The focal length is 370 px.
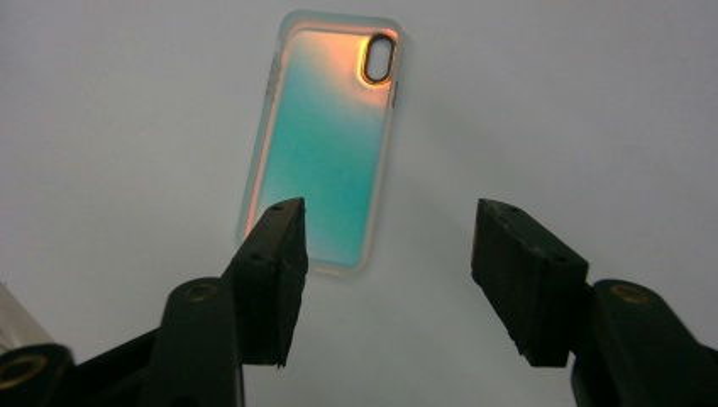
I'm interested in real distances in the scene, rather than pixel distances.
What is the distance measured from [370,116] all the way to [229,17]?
108mm

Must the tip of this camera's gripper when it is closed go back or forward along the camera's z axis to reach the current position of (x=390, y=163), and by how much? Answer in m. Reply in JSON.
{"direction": "forward", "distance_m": 0.095}

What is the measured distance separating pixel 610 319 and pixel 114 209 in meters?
0.247

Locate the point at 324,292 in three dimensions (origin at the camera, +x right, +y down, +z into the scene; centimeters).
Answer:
(-1.9, 5.0, 20.4)

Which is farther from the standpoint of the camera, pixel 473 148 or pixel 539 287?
pixel 473 148

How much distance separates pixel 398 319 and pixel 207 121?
0.160 metres

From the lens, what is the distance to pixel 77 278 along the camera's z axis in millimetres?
217

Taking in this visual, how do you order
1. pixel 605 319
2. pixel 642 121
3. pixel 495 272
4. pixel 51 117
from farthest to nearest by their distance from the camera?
pixel 51 117 > pixel 642 121 > pixel 495 272 > pixel 605 319

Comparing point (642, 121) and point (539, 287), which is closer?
point (539, 287)

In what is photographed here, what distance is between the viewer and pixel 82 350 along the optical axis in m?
0.213

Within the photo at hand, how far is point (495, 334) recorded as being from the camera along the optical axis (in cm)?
19.5

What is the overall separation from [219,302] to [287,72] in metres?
0.181

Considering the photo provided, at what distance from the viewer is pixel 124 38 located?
229mm

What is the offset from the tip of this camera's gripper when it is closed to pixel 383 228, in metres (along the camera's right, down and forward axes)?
(0.005, 0.007, 0.092)

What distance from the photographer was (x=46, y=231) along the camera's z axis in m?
0.222

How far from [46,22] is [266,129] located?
164mm

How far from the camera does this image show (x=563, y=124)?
201 mm

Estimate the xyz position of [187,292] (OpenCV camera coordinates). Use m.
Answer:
(-0.032, 0.017, 0.068)

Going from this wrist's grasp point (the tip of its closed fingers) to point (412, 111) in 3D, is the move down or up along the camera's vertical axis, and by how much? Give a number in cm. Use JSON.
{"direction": "up", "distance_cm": 5.9}

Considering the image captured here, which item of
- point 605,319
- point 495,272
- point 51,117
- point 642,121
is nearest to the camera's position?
point 605,319

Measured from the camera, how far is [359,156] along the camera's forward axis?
0.209 metres

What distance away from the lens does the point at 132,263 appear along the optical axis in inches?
8.46

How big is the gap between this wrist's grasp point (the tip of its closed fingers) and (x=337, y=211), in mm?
97

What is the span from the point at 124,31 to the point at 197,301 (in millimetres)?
238

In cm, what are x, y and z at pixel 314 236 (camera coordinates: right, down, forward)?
(-2.5, 1.9, 20.7)

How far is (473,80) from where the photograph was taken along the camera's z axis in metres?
0.208

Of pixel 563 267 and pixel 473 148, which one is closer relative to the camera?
pixel 563 267
